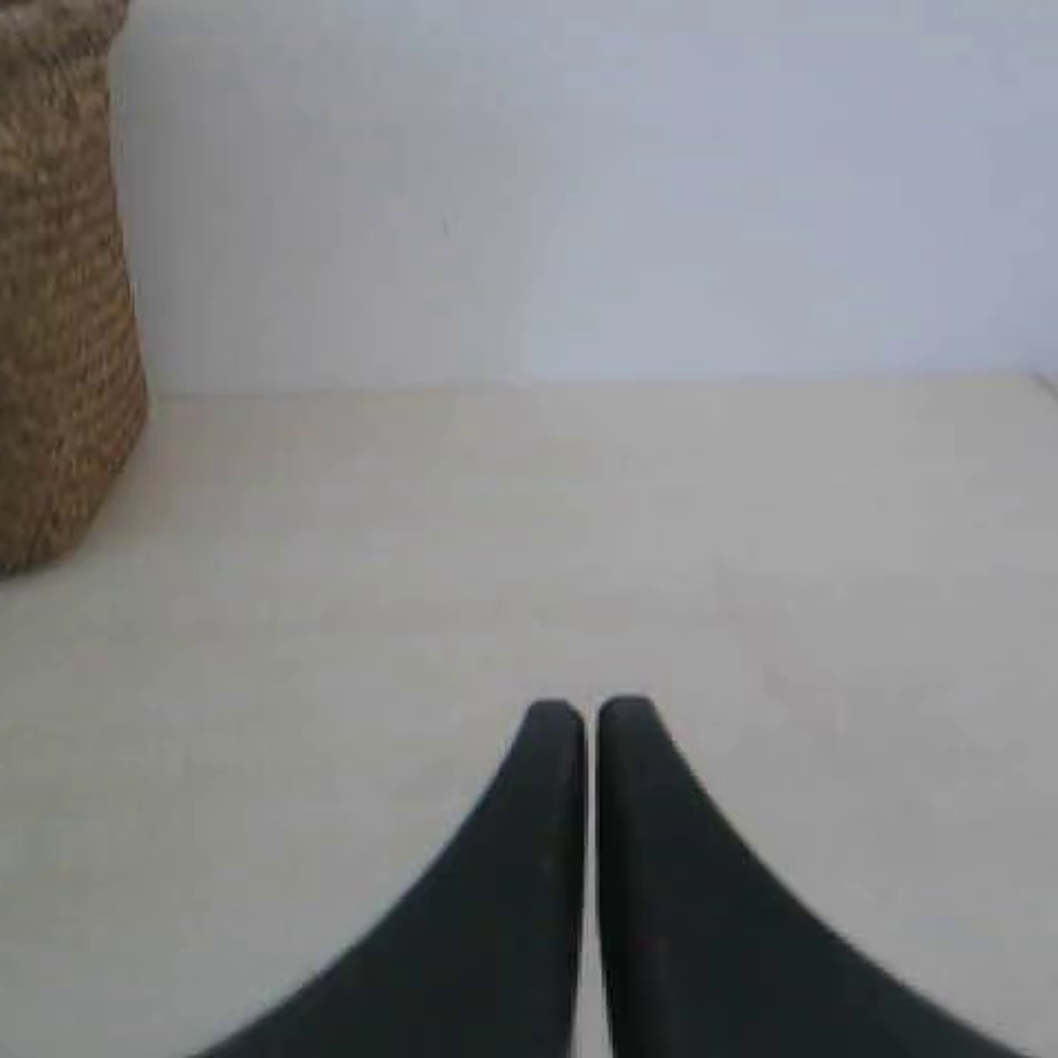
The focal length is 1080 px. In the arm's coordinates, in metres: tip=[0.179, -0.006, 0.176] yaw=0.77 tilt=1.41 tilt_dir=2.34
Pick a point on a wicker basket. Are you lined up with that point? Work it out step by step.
Wicker basket: at (9, 296)
Where the gripper would land if it went straight down: below the picture
Gap right in the picture ≈ -0.242 m
Gap up in the picture ≈ 0.350 m
Picture right, in the arm's axes = (cos(yaw), sin(yaw)) = (cos(0.77), sin(0.77)) = (0.718, 0.696)
Picture up, in the arm's axes = (-sin(yaw), cos(yaw)) = (-0.696, 0.718)
Move = gap right × picture right + gap up × picture up = -0.242 × (0.718, 0.696) + 0.350 × (-0.696, 0.718) = (-0.417, 0.083) m
Goal = tip + move = (0.179, -0.006) + (-0.417, 0.083) = (-0.238, 0.077) m
Distance to move = √((-0.417)² + 0.083²) = 0.425 m
Lined up (within 0.02 m)? 0.425 ≥ 0.02, so no
